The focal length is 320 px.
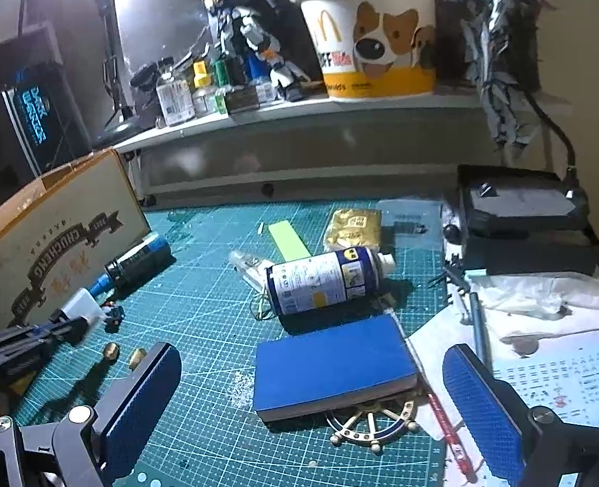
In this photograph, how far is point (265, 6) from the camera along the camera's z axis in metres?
0.35

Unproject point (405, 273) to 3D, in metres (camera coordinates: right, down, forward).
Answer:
(0.103, 0.029, 0.301)

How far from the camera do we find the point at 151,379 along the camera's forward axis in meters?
0.09

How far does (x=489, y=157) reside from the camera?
1.325ft

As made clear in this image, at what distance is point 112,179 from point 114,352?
0.26 m

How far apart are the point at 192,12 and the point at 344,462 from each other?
0.66 m

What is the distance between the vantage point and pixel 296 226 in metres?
0.41

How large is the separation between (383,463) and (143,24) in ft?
2.21

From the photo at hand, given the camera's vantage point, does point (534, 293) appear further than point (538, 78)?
No

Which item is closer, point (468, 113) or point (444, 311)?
point (444, 311)

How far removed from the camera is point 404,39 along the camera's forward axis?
26.0 centimetres

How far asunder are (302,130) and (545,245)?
37.5cm

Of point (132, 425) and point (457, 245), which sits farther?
point (457, 245)

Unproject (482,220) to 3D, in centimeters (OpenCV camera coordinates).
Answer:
(16.2, -2.2, 25.3)

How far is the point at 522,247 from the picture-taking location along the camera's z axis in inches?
9.35

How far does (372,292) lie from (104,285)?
0.32 meters

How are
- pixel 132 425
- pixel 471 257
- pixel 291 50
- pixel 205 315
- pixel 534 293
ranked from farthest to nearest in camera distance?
1. pixel 291 50
2. pixel 205 315
3. pixel 471 257
4. pixel 534 293
5. pixel 132 425

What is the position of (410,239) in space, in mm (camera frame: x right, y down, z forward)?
(123, -5, 342)

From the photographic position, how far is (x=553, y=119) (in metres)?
0.27

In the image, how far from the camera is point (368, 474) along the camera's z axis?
158 millimetres

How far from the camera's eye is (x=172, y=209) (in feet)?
1.81

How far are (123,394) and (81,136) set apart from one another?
29.90 inches

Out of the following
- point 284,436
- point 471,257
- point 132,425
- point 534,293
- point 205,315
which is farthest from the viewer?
point 205,315
